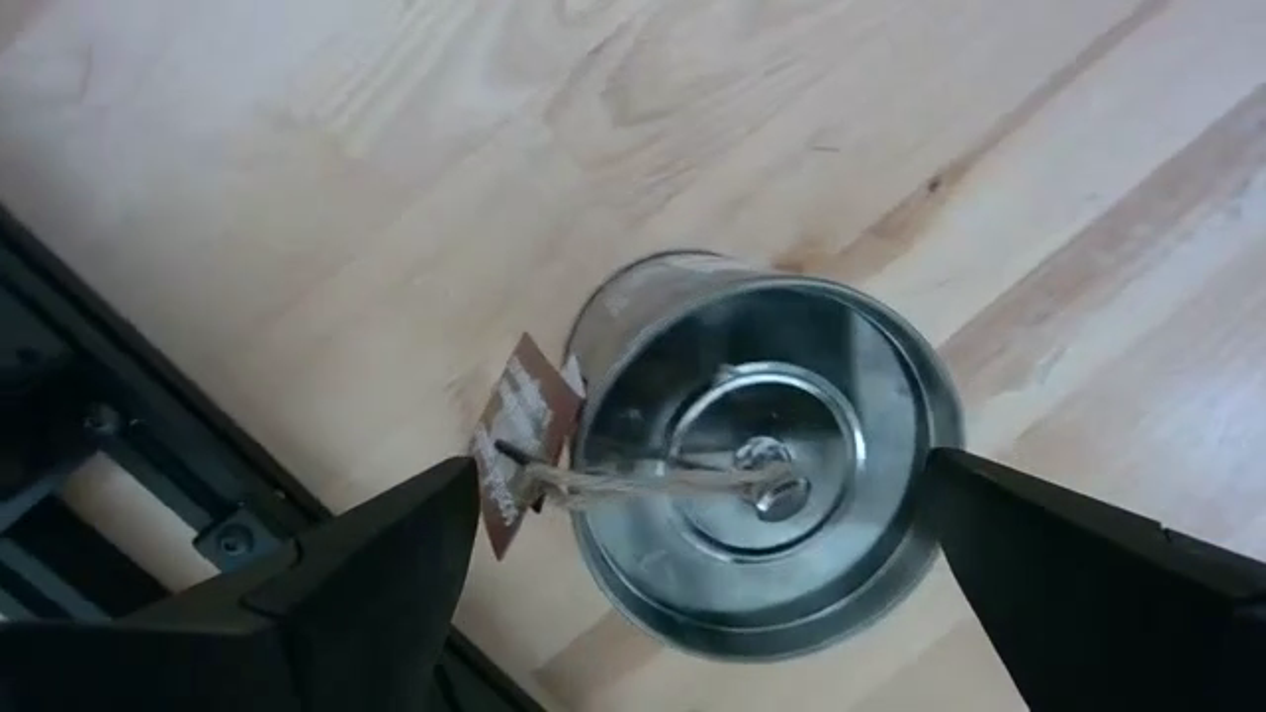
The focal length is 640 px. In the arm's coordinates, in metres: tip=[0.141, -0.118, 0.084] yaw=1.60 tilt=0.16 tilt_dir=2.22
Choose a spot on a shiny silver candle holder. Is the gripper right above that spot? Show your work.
Shiny silver candle holder: at (762, 475)
Spot straight below the gripper: (689, 460)
Gap right in the image ≈ 0.014 m
Gap up in the image ≈ -0.002 m
Image right, in the arm's axes = (cos(yaw), sin(yaw)) = (cos(1.60), sin(1.60)) = (-0.029, 1.000)
Image up, in the arm's axes = (-sin(yaw), cos(yaw)) = (-1.000, -0.029)
Move = gap right · image right + gap up · image up = 0.014 · (-0.029, 1.000) + (-0.002) · (-1.000, -0.029) = (0.002, 0.014) m
Target = tip + move = (0.141, -0.118) + (0.002, 0.014) = (0.143, -0.104) m
Distance to move = √(0.002² + 0.014²) = 0.014 m
Lined up (within 0.02 m)? 0.014 < 0.02, so yes
